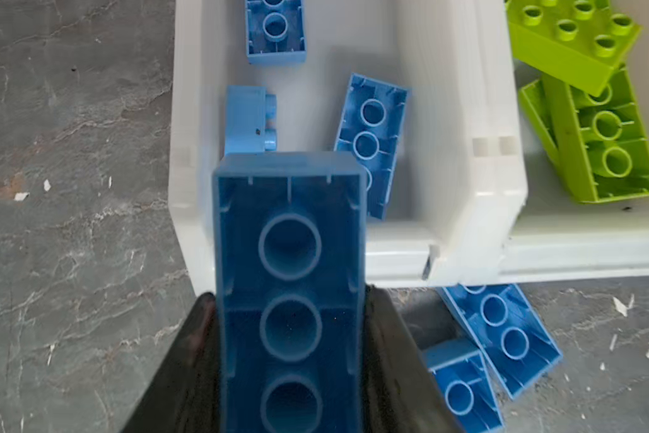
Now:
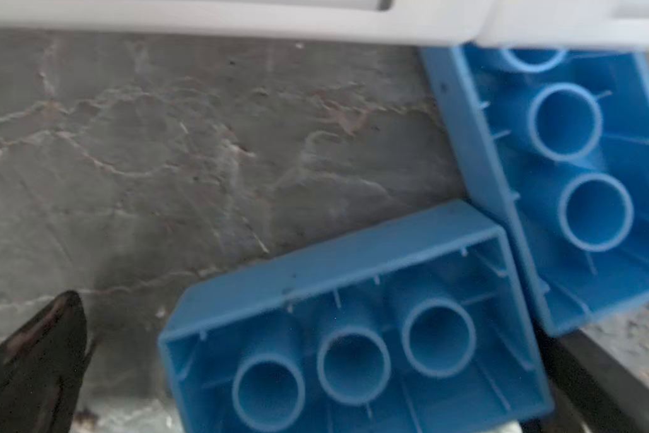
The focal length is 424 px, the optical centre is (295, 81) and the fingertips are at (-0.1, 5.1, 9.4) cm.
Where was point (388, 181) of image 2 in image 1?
[422, 324]
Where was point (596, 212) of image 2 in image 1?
[515, 343]
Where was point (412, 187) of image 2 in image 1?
[433, 326]
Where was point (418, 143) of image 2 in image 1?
[435, 309]
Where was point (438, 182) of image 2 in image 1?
[445, 325]
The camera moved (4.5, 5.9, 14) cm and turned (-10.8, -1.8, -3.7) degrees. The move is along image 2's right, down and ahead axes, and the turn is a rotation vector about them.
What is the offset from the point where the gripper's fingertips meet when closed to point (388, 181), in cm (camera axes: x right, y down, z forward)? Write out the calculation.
Same point in image 1: (422, 324)
Lens distortion: small, but non-square pixels can throw off triangulation
Depth ~ 9.8 cm
Right of the camera = (x - centre x) * depth / focal length = (388 - 295) * 9.8 / 424 = 2.1 cm
Down from the camera = (y - centre y) * depth / focal length = (181 - 81) * 9.8 / 424 = 2.3 cm
Offset = (right, down, depth) - fingertips = (2.1, 2.3, 9.8) - (-0.1, 5.1, 9.4) = (2.2, -2.8, 0.4) cm
If I closed now, would that point be between the fingertips? no
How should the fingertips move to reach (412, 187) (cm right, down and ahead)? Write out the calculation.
Same point in image 1: (433, 326)
Lens distortion: small, but non-square pixels can throw off triangulation
Depth ~ 9.8 cm
Right of the camera = (x - centre x) * depth / focal length = (412 - 295) * 9.8 / 424 = 2.7 cm
Down from the camera = (y - centre y) * depth / focal length = (187 - 81) * 9.8 / 424 = 2.5 cm
Offset = (right, down, depth) - fingertips = (2.7, 2.5, 9.8) - (-0.1, 5.1, 9.4) = (2.8, -2.6, 0.4) cm
If I closed now, would that point be between the fingertips? no
